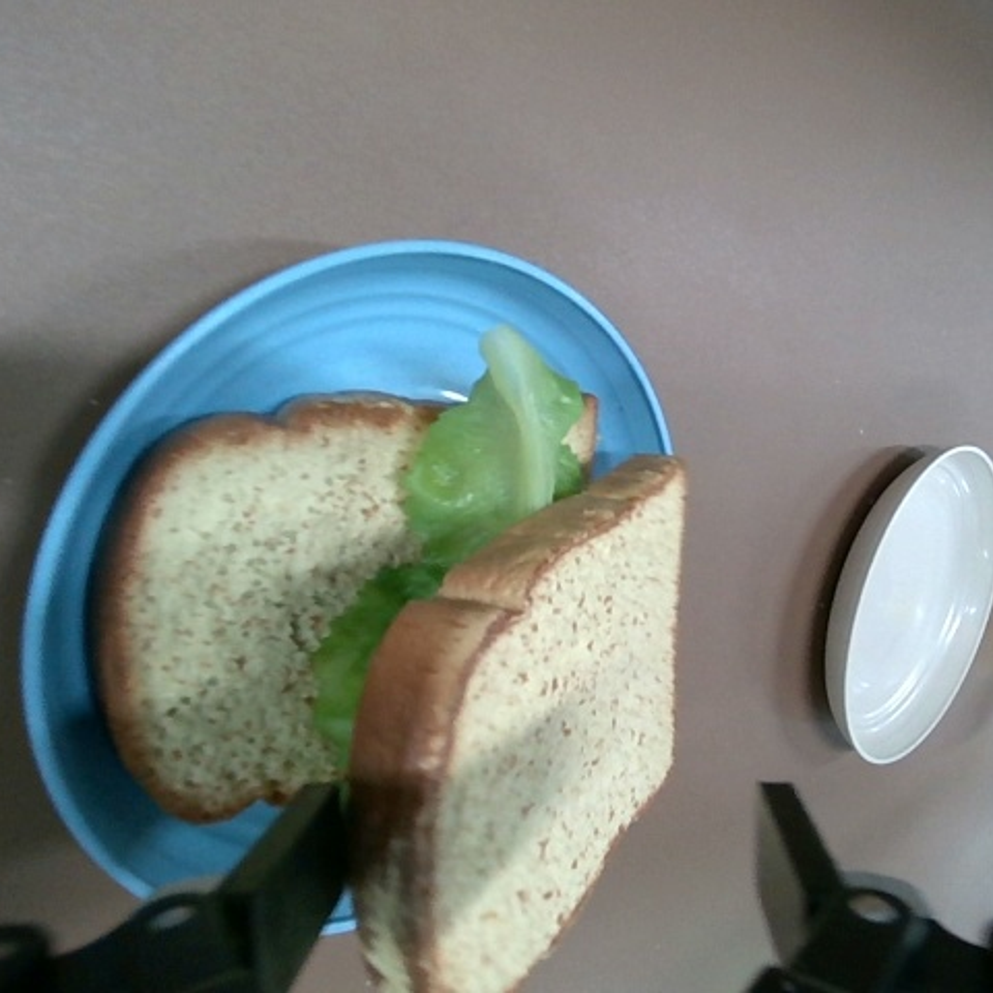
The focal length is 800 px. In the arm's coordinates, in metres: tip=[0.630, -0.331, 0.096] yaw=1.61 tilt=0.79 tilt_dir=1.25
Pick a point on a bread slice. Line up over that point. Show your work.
Bread slice: pixel (253, 526)
Where the gripper would land: (533, 794)
Gap right in the picture ≈ -0.022 m
Gap up in the picture ≈ 0.047 m
Picture right, in the arm's axes = (cos(yaw), sin(yaw)) = (cos(1.61), sin(1.61)) = (-0.039, 0.999)
Picture up, in the arm's axes = (-sin(yaw), cos(yaw)) = (-0.999, -0.039)
Move = gap right · picture right + gap up · picture up = -0.022 · (-0.039, 0.999) + 0.047 · (-0.999, -0.039) = (-0.046, -0.024) m
Target = tip + move = (0.630, -0.331) + (-0.046, -0.024) = (0.584, -0.355) m
Length of the move = √((-0.046)² + (-0.024)²) = 0.052 m
Lined up already (within 0.02 m)? 0.052 ≥ 0.02, so no
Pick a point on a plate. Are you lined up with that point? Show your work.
Plate: pixel (915, 590)
Where the gripper would land: (533, 794)
Gap right in the picture ≈ 0.378 m
Gap up in the picture ≈ -0.115 m, ignoring height (the point only appears above the landing spot because of the viewpoint)
Picture right, in the arm's axes = (cos(yaw), sin(yaw)) = (cos(1.61), sin(1.61)) = (-0.039, 0.999)
Picture up, in the arm's axes = (-sin(yaw), cos(yaw)) = (-0.999, -0.039)
Move = gap right · picture right + gap up · picture up = 0.378 · (-0.039, 0.999) + (-0.115) · (-0.999, -0.039) = (0.100, 0.382) m
Target = tip + move = (0.630, -0.331) + (0.100, 0.382) = (0.730, 0.051) m
Length of the move = √(0.100² + 0.382²) = 0.395 m
Lined up (within 0.02 m)? 0.395 ≥ 0.02, so no
